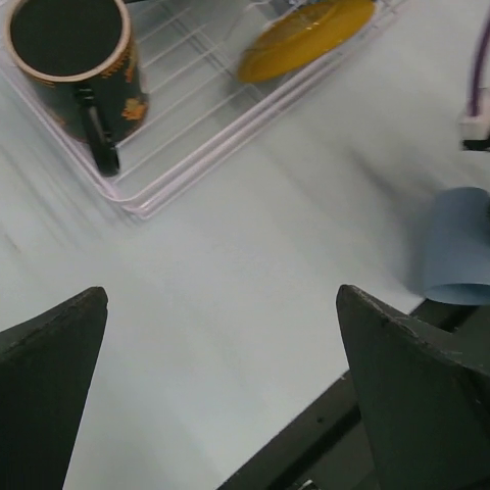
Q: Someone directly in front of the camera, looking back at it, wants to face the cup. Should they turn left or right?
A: left
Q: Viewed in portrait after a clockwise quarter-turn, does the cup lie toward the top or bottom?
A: bottom
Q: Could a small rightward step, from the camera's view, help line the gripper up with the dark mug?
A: no
